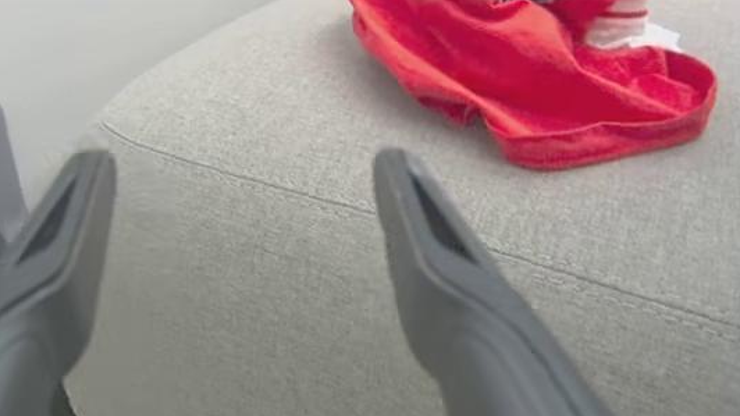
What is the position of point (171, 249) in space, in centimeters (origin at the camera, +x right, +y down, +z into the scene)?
(-10.3, 2.2, 35.0)

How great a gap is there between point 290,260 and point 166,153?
0.317ft

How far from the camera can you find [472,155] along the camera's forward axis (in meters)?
0.33

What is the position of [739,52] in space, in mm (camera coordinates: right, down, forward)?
(210, -90, 410)

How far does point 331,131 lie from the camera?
34.8 centimetres

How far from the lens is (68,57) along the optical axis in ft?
2.27

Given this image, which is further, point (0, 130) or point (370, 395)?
point (0, 130)

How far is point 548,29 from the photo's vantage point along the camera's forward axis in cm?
32.5

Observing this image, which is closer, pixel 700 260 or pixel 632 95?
pixel 700 260

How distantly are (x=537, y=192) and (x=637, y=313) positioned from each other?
0.203 ft

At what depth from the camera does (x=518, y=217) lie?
0.30 meters

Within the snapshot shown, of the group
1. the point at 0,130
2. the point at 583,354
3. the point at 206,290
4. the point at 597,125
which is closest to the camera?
the point at 583,354

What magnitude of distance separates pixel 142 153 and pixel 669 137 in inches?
10.32

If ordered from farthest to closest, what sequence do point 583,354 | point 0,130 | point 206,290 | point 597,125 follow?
point 0,130, point 206,290, point 597,125, point 583,354

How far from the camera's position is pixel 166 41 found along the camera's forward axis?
845 mm

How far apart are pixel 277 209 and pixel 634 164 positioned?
0.532 feet

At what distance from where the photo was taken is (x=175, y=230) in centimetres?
34.8

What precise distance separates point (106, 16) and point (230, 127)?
46.3cm

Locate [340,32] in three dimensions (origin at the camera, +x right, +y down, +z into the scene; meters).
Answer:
(-0.018, -0.116, 0.441)

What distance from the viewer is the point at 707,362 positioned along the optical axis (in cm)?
27.3

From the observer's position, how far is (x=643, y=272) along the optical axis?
285mm

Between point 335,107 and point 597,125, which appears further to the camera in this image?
point 335,107

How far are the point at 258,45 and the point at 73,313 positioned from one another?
375mm
